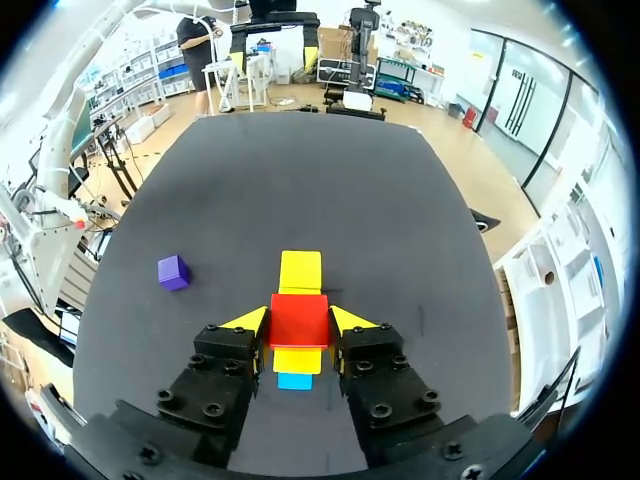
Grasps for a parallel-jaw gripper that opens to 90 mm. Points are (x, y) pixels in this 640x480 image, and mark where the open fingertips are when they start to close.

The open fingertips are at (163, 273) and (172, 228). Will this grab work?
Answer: No

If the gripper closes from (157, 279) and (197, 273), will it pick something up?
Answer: Yes

